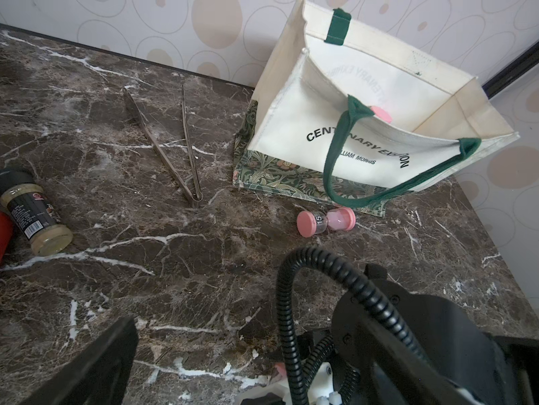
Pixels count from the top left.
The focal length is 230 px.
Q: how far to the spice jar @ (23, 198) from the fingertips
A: 312 mm
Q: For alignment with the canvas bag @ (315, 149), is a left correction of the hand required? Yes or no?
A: no
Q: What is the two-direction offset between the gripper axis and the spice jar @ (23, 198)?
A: left by 257 mm, then down by 29 mm
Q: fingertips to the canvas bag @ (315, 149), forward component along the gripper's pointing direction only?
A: 275 mm
